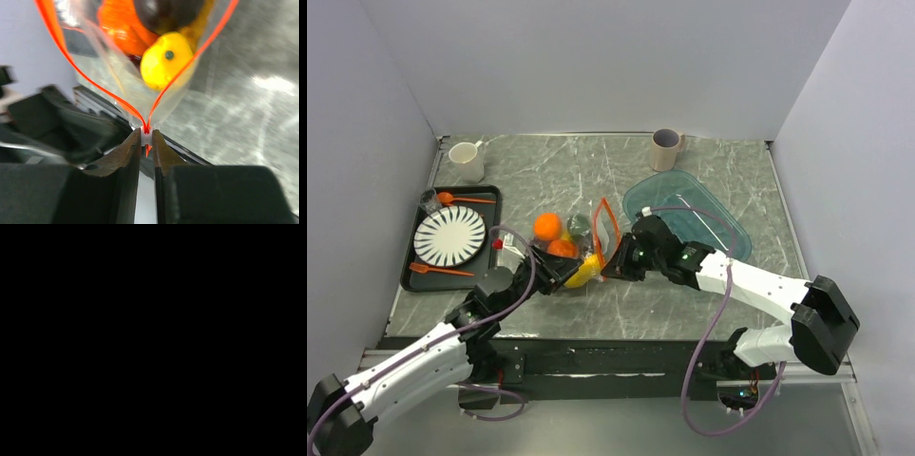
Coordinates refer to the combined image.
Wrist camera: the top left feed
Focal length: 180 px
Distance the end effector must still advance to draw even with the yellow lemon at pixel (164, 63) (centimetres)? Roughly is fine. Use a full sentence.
Measured along the approach axis, the fingertips are short of the yellow lemon at pixel (164, 63) by 6cm.
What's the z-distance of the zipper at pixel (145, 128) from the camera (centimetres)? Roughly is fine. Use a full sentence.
The z-distance from the camera to the zipper at pixel (145, 128) is 14cm.
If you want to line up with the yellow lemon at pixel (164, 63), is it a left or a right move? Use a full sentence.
To bring the tool in line with the yellow lemon at pixel (164, 63), nudge it right.
